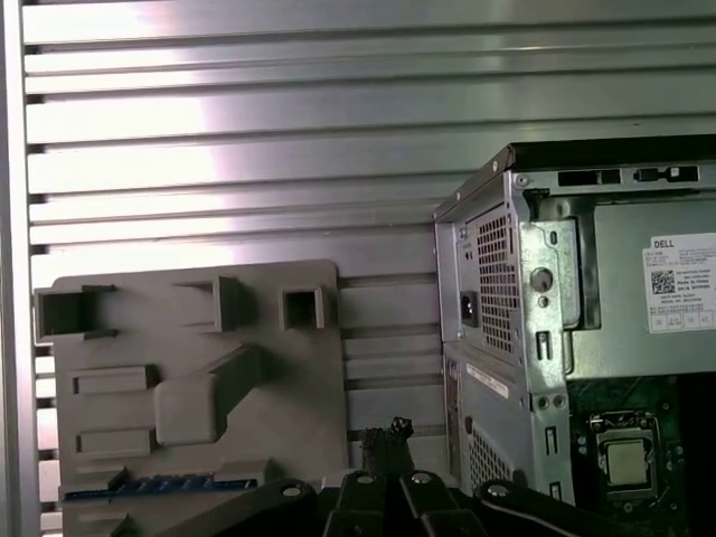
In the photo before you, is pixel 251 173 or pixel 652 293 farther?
pixel 251 173

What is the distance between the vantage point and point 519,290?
180 mm

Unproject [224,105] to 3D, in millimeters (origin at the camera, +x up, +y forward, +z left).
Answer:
(134, 350, 105)

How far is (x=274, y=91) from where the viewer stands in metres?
0.351

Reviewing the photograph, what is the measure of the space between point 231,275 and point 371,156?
5.68 inches

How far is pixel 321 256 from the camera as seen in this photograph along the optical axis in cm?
34.7

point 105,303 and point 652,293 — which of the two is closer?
point 652,293

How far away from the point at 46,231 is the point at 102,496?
8.02 inches

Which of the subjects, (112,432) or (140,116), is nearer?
(112,432)

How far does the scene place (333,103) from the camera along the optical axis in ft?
1.152

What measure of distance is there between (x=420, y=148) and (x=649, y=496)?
1.037 ft

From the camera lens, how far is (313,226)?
0.348 m

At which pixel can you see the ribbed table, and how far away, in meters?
[225,112], 0.349 meters

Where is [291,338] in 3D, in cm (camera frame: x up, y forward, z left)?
(-4.9, 33.8, 5.0)

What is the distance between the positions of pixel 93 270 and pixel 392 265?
0.765ft

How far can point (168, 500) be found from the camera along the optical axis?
0.333 metres

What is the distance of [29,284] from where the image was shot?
13.44 inches

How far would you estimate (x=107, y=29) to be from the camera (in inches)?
13.80
